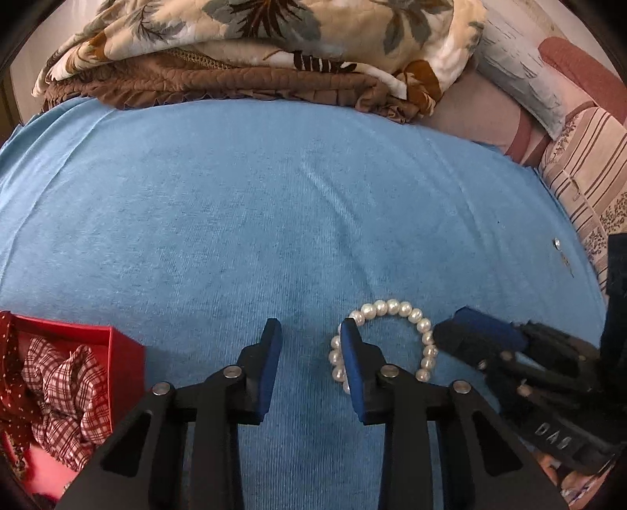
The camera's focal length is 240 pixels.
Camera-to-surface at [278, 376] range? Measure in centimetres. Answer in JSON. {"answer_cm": 11.4}
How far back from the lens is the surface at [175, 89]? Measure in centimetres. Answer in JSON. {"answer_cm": 23.3}
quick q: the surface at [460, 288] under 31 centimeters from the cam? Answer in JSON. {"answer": true}
